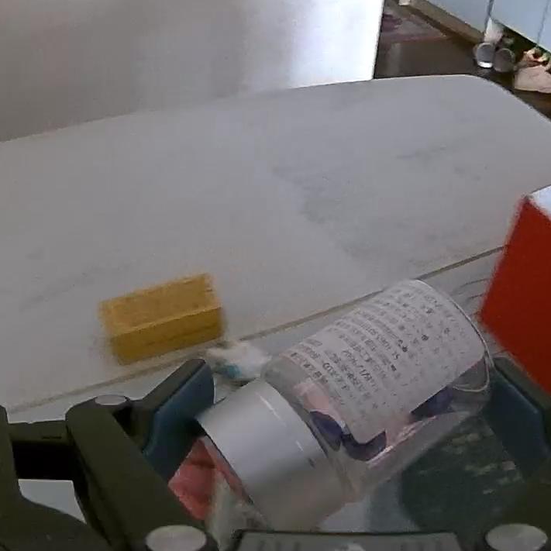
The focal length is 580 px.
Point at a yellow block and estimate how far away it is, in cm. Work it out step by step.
Pixel: (179, 314)
Edges: (153, 286), (171, 350)
Span in the image = sqrt((171 - 153)**2 + (350 - 286)**2) = 66 px
True span ~ 4.0 cm
Depth = focal length * true span / span in the image = 580 * 4.0 / 66 = 35.2 cm
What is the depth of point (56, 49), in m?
1.020
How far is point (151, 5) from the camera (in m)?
1.075
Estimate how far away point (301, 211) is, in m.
0.464
